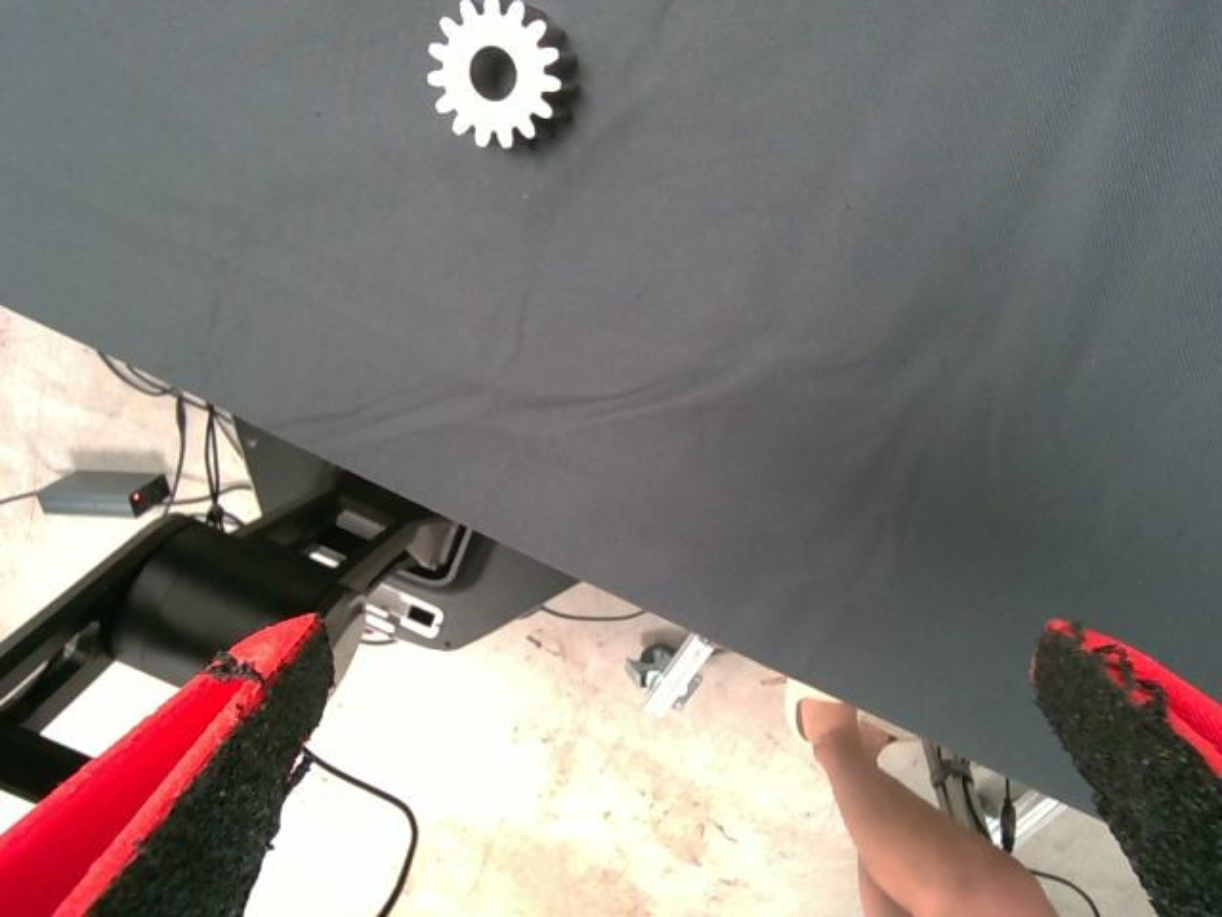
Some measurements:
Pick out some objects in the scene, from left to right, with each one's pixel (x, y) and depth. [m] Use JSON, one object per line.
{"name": "black power adapter", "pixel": [81, 491], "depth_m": 1.617}
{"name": "silver metal gear", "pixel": [495, 75], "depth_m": 0.223}

